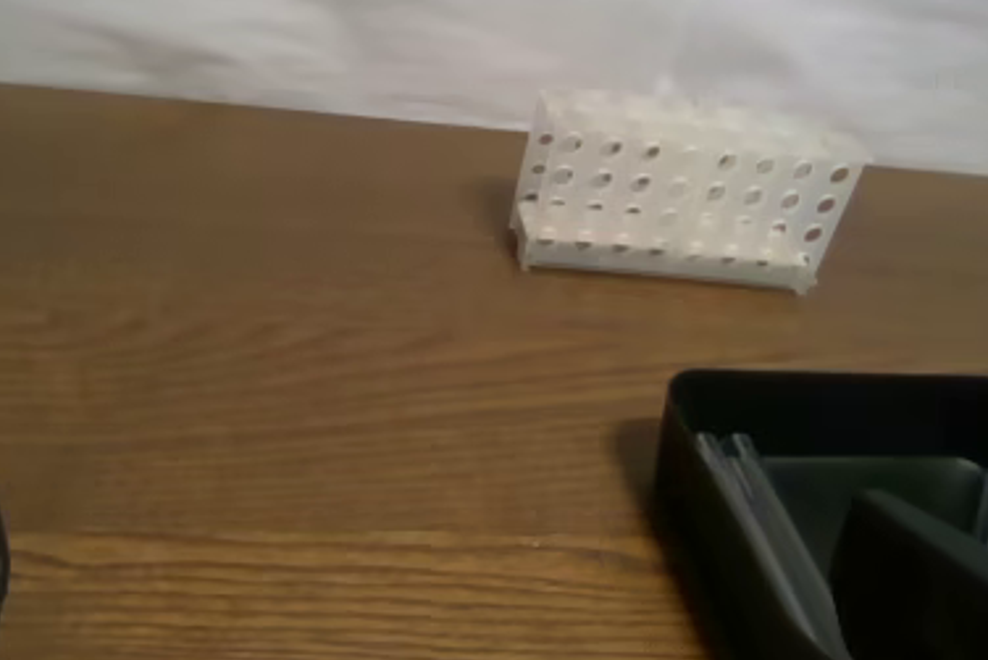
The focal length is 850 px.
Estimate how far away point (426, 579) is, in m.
0.301
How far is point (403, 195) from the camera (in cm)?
55.1
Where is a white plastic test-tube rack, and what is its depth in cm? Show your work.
Position in the image: (673, 188)
Endpoints: (522, 176), (847, 204)
Span in the image = √((847 − 522)² + (204 − 176)²) = 326 px
Physical span ≈ 19.2 cm
Distance from the camera = focal length × physical span / span in the image = 850 × 19.2 / 326 = 50.1 cm
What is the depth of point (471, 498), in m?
0.338
